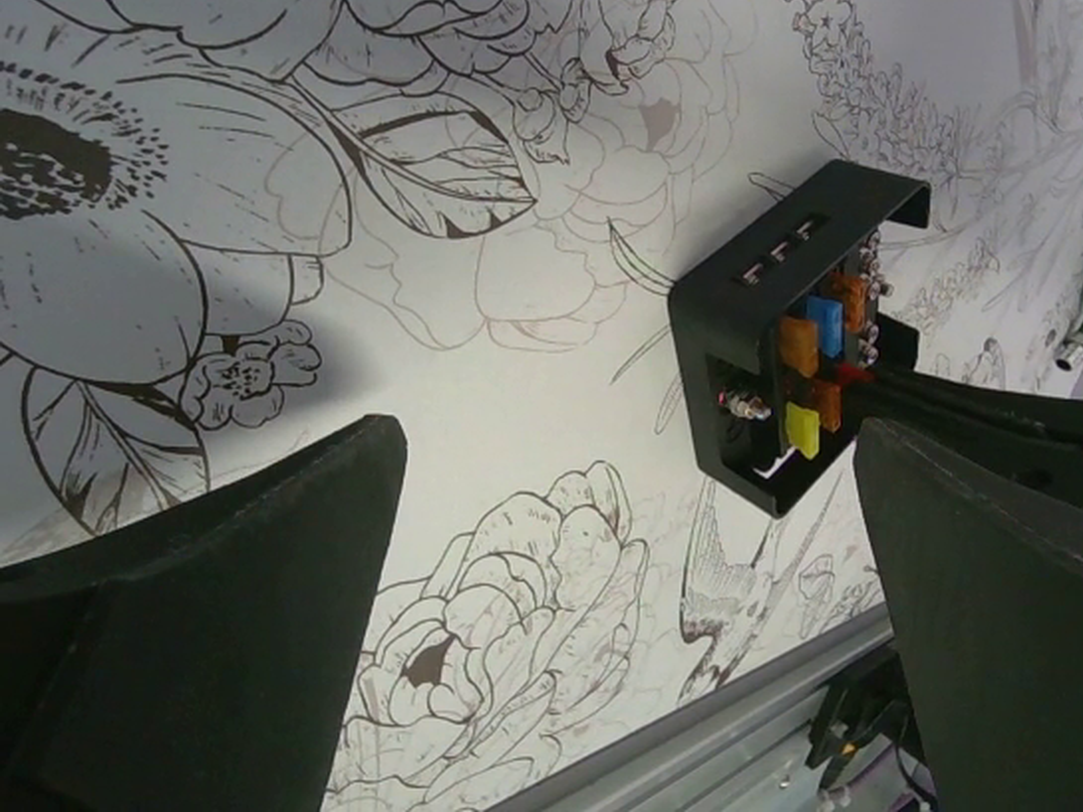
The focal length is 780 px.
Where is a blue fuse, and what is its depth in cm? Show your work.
Position in the image: (823, 310)
Opposite edges: (825, 298), (825, 354)
Size in pixels = 354 - 298 = 56 px
Actual size ≈ 1.7 cm
Distance from the camera = focal length * actual size / size in pixels = 780 * 1.7 / 56 = 23.7 cm
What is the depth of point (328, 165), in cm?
13.8
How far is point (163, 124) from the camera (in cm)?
11.7
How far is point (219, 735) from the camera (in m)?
0.085
